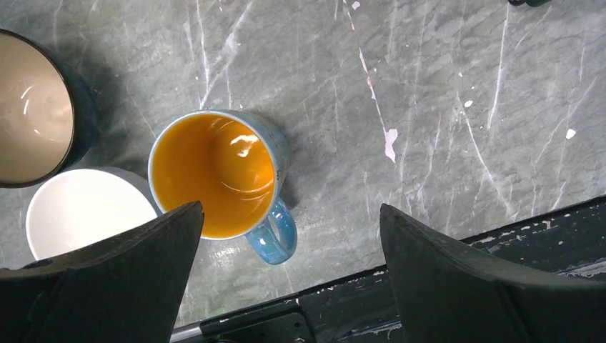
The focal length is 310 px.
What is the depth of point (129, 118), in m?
0.31
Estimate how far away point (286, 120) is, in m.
0.30
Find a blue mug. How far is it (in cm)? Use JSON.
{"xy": [217, 163], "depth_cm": 30.1}
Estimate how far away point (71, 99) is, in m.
0.24
